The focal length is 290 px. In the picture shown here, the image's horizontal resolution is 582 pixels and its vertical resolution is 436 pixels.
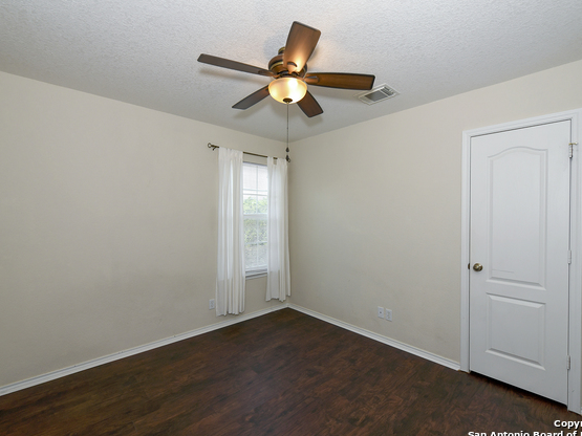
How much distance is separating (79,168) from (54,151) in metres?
0.22

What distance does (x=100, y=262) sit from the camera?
2895mm

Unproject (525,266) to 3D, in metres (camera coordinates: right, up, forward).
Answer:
(1.95, -0.40, 2.32)

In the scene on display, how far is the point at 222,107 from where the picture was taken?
3109 millimetres

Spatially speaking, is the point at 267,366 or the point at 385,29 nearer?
the point at 385,29

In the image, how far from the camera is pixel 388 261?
325cm

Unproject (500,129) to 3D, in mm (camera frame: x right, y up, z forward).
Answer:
(1817, 767, 2421)

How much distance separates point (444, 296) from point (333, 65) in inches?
92.9

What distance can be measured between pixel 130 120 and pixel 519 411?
4.33m

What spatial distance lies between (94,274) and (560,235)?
4.07 metres

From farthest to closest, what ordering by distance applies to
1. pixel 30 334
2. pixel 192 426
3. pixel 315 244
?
1. pixel 315 244
2. pixel 30 334
3. pixel 192 426

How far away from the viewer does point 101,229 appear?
2902 mm

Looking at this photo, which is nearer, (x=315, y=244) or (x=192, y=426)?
(x=192, y=426)

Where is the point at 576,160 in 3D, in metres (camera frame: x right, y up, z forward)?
(2.13, 0.43, 2.07)

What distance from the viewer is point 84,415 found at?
2.16 m

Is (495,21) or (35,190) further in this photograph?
(35,190)

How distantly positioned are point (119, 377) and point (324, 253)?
8.63 ft

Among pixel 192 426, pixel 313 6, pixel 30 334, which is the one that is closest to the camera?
pixel 313 6

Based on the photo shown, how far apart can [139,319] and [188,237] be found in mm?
1008

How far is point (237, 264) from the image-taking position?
3795mm

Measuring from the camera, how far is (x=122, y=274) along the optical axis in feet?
9.93

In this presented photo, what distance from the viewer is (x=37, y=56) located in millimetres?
2162

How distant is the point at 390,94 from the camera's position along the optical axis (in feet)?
8.85
